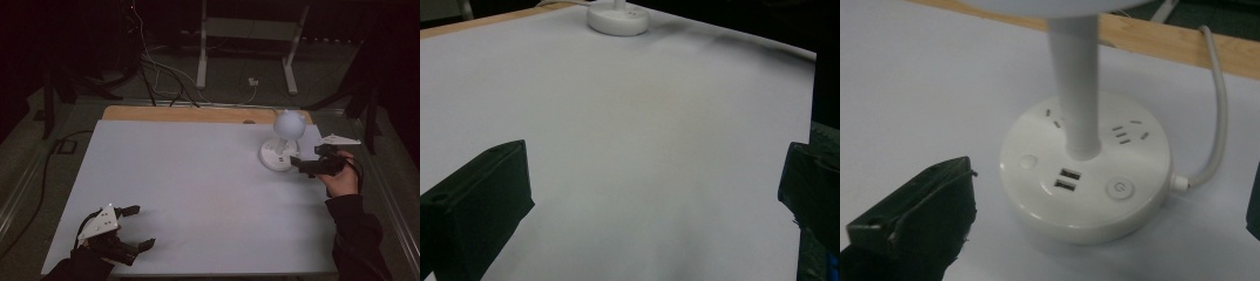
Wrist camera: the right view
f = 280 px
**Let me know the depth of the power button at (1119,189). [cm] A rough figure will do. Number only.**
17

